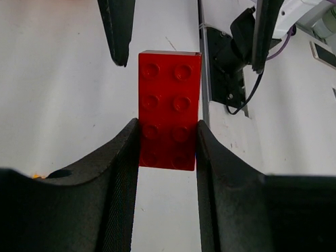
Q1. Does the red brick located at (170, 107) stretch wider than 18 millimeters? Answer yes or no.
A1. Yes.

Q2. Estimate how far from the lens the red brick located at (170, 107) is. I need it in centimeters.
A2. 13.6 centimeters.

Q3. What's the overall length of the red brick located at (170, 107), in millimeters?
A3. 61 millimeters.

